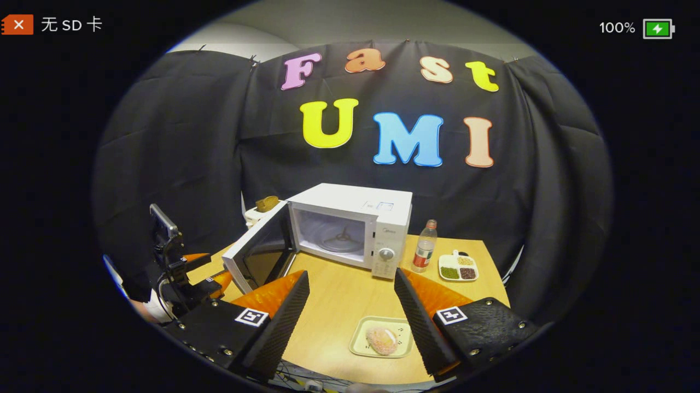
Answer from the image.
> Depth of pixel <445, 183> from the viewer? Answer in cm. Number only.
79.2
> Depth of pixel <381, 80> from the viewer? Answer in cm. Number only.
71.1
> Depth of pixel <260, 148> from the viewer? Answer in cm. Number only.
97.6
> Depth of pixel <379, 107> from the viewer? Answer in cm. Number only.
76.8
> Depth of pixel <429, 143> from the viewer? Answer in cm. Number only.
76.2
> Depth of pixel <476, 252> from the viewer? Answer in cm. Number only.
58.7
